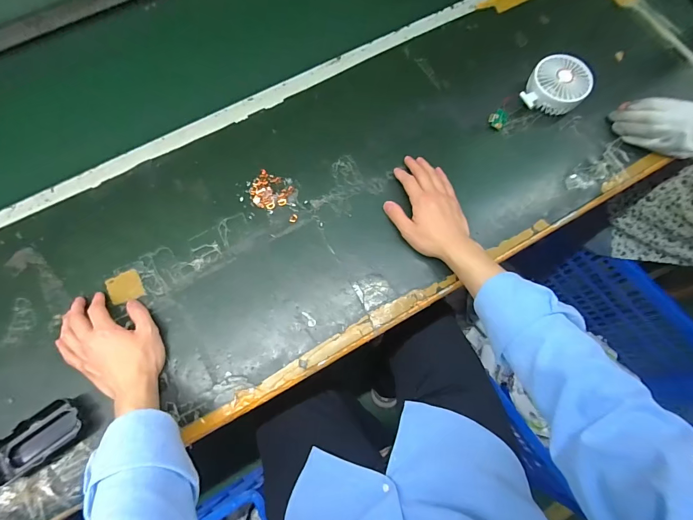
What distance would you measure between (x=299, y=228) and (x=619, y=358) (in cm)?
98.9

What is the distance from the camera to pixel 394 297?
493mm

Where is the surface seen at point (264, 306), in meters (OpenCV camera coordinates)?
(-0.114, 0.065, 0.490)

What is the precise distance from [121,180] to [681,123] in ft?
2.698

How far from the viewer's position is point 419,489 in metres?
0.483

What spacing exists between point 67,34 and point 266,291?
64.0 centimetres

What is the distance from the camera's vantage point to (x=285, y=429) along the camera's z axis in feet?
1.952

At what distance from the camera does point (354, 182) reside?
539mm

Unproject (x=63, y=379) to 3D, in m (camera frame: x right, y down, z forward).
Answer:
(-0.381, 0.162, 0.474)

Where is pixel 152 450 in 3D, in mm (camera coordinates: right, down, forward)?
(-186, 182, 337)

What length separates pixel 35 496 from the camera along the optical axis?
1.379 ft

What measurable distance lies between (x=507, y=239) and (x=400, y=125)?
243 mm

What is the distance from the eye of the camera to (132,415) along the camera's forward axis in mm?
366

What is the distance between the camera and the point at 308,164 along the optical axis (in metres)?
0.549

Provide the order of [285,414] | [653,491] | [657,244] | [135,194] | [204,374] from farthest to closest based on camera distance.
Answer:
1. [657,244]
2. [285,414]
3. [135,194]
4. [204,374]
5. [653,491]

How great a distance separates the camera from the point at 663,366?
84.0cm

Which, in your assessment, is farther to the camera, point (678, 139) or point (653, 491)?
point (678, 139)

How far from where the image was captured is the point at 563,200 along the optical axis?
524 millimetres

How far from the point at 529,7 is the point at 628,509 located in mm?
725

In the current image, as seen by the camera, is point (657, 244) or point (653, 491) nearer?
point (653, 491)

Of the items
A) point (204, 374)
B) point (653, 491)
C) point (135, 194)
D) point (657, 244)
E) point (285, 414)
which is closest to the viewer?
point (653, 491)

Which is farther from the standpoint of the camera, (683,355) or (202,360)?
(683,355)

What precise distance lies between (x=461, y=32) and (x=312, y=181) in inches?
14.71
